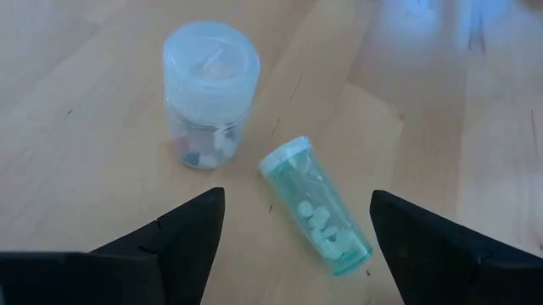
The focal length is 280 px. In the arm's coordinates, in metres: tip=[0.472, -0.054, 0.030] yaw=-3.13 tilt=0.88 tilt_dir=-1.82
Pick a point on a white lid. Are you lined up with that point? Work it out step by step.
White lid: pixel (208, 93)
Going straight down, the gripper lands at: (275, 222)
Gap right in the picture: about -0.041 m
Gap up in the picture: about 0.023 m
Picture right, in the arm's axes = (cos(yaw), sin(yaw)) = (cos(-3.13), sin(-3.13)) = (-1.000, -0.012)
Picture up, in the arm's axes = (-sin(yaw), cos(yaw)) = (0.012, -1.000)
Move = gap right * picture right + gap up * picture up = -0.041 * (-1.000, -0.012) + 0.023 * (0.012, -1.000) = (0.041, -0.023) m
Target = tip + move = (0.472, -0.054) + (0.041, -0.023) = (0.513, -0.077) m
Length of the move = sqrt(0.041^2 + (-0.023)^2) = 0.047 m
Lined up (within 0.02 m)? 0.047 >= 0.02, so no
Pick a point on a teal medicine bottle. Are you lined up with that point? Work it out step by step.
Teal medicine bottle: pixel (316, 215)
Going straight down, the gripper lands at: (275, 222)
Gap right in the picture: about 0.015 m
Gap up in the picture: about 0.001 m
Picture right, in the arm's axes = (cos(yaw), sin(yaw)) = (cos(-3.13), sin(-3.13)) = (-1.000, -0.012)
Picture up, in the arm's axes = (-sin(yaw), cos(yaw)) = (0.012, -1.000)
Move = gap right * picture right + gap up * picture up = 0.015 * (-1.000, -0.012) + 0.001 * (0.012, -1.000) = (-0.015, -0.001) m
Target = tip + move = (0.472, -0.054) + (-0.015, -0.001) = (0.457, -0.055) m
Length of the move = sqrt((-0.015)^2 + (-0.001)^2) = 0.015 m
Lined up (within 0.02 m)? 0.015 < 0.02, so yes
